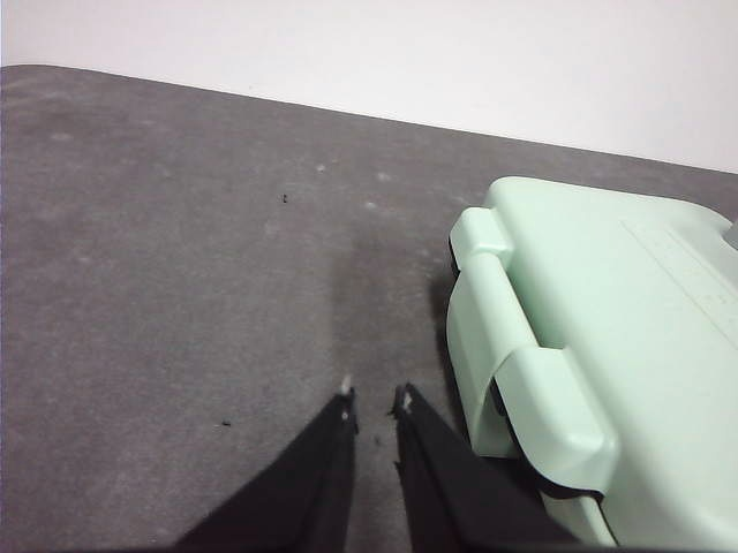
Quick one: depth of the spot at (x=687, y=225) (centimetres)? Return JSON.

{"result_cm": 32.0}

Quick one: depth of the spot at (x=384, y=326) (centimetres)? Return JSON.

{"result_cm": 33.3}

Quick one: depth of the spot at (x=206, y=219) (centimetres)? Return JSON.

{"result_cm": 40.3}

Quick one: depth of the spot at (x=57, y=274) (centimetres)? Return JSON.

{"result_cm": 32.0}

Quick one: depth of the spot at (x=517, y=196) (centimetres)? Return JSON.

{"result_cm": 32.5}

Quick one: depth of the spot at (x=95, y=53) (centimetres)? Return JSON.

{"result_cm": 63.0}

